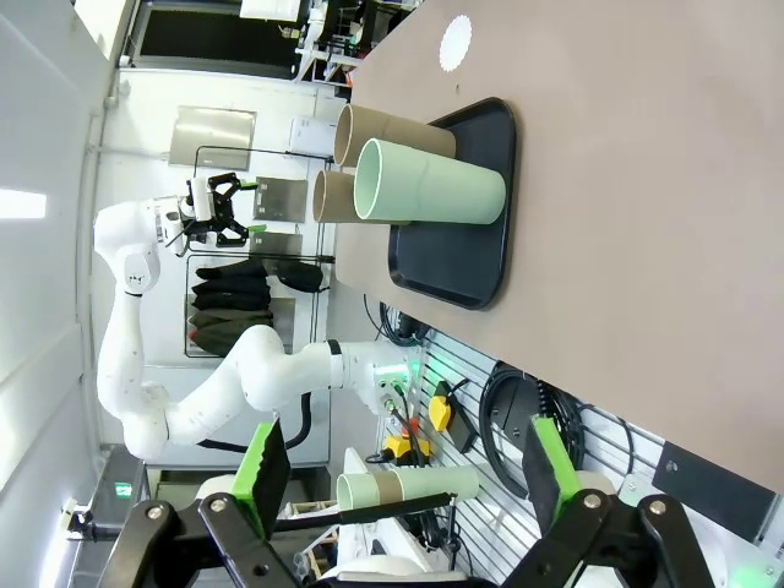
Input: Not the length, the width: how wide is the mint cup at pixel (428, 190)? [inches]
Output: Somewhere near 3.0 inches.
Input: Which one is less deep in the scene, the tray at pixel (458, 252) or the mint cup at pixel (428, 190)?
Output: Looks like the mint cup.
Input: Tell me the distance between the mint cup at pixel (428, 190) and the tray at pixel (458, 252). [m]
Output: About 0.157 meters apart.
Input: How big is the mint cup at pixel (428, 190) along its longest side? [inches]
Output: Estimated 6.9 inches.
